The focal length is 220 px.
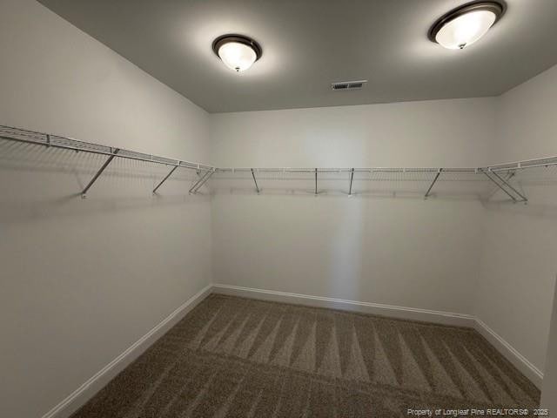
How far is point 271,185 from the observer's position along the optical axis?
2.68m

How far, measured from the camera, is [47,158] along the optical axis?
1211mm

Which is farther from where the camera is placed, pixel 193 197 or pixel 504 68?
pixel 193 197

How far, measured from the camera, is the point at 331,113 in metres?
2.46

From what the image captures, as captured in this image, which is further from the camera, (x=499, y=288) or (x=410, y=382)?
(x=499, y=288)

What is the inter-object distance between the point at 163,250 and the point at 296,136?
1880mm

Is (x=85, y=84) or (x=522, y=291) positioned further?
(x=522, y=291)

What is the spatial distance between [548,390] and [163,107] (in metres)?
2.78

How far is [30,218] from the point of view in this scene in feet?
3.76

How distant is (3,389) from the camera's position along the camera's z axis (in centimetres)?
108

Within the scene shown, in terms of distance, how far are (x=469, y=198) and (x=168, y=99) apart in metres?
3.16

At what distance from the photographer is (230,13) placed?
1.17 m

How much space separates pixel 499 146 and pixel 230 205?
9.47 ft

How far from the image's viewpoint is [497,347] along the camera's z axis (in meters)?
2.00

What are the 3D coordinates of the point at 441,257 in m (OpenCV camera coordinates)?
(1.74, 0.51, 2.32)

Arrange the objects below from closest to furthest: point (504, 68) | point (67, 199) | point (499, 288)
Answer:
point (67, 199) < point (504, 68) < point (499, 288)

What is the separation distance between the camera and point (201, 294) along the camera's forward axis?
2732mm

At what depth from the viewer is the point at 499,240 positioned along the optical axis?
2023mm

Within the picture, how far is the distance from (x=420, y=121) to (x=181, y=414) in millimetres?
3189

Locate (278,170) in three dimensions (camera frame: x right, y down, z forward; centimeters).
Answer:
(-1, -46, 259)

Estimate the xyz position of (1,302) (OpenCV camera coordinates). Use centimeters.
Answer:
(-135, 45, 106)

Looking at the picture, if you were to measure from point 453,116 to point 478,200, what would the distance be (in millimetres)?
889

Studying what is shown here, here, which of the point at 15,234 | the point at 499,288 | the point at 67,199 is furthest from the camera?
the point at 499,288
